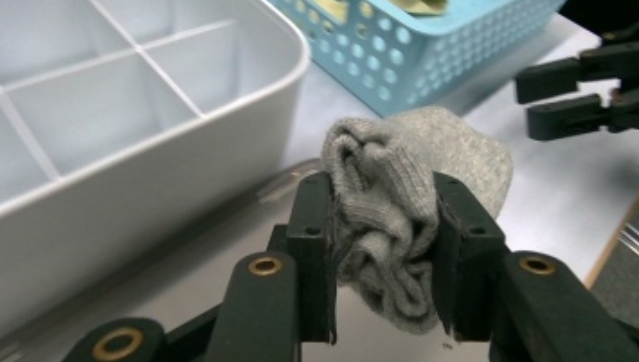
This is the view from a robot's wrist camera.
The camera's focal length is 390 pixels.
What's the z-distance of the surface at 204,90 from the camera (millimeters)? 249 mm
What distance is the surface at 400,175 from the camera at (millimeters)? 88 mm
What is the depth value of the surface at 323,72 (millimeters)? 303 mm
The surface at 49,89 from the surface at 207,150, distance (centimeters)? 8.4 cm
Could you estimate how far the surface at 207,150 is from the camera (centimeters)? 16.7 cm
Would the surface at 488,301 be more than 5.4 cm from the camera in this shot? Yep
